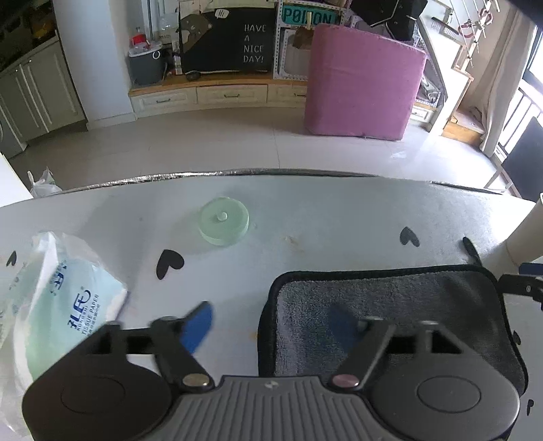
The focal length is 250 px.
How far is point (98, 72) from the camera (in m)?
1.11
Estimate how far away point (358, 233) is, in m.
0.26
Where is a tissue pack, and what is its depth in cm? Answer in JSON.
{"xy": [58, 305], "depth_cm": 13.7}
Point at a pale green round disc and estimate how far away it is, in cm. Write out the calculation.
Pixel: (224, 222)
Edges: (204, 239), (241, 202)
Apparent span = sqrt((241 - 204)^2 + (239 - 202)^2) = 52 px
Real span: about 5.2 cm
Depth = focal length * real span / apparent span = 250 * 5.2 / 52 = 25.0 cm
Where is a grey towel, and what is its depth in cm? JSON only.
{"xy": [384, 305], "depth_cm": 21.0}
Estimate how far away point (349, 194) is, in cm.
28.3
